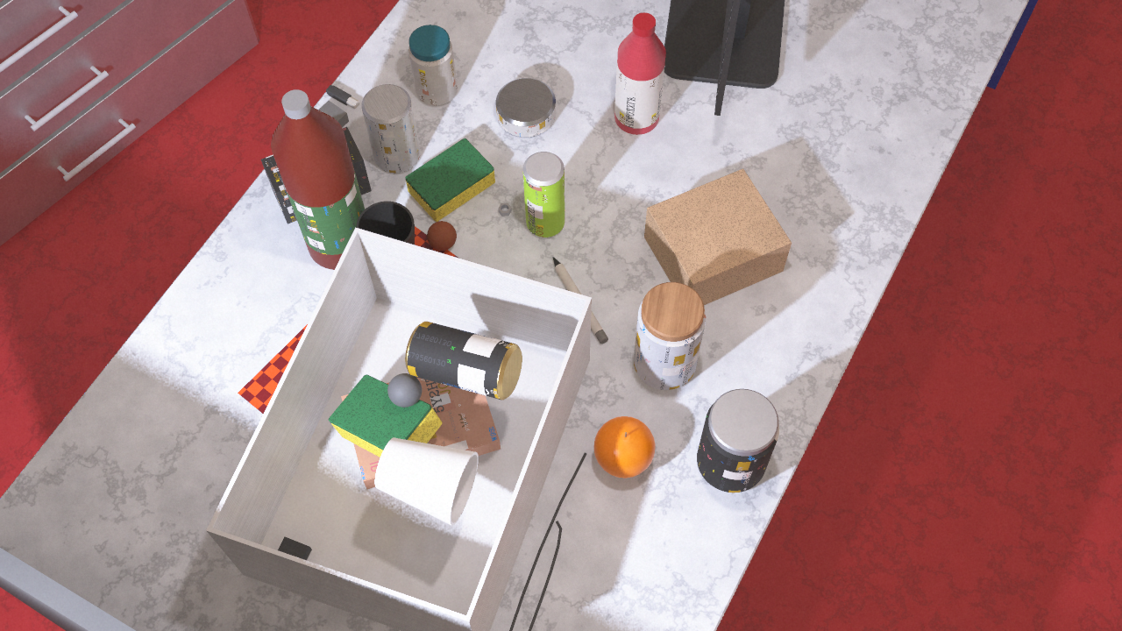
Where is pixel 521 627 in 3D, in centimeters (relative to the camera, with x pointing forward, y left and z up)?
(144.1, 4.5, -36.2)

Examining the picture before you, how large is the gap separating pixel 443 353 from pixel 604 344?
0.28m

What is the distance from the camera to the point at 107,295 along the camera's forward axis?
7.725 ft

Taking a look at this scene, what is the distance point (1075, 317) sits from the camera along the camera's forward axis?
2.32 m

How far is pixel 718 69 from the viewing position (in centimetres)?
180.7

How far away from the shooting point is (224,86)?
258.5 cm

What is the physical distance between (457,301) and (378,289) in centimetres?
11.8

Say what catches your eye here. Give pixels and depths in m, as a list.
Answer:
- ball [404, 390]: 1.433 m
- jar [432, 65]: 1.708 m

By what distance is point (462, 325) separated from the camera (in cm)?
162.1

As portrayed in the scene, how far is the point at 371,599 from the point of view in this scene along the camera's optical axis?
134.1cm

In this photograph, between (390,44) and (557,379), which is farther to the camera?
(390,44)

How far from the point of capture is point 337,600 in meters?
1.41

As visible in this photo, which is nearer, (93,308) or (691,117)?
(691,117)

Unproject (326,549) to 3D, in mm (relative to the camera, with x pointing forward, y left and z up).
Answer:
(1482, 280, -280)

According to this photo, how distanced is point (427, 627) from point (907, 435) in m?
1.14

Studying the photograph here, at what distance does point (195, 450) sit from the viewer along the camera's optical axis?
1546 millimetres

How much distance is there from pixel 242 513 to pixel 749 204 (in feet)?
2.43

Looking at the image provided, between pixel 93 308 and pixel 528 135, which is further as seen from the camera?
pixel 93 308
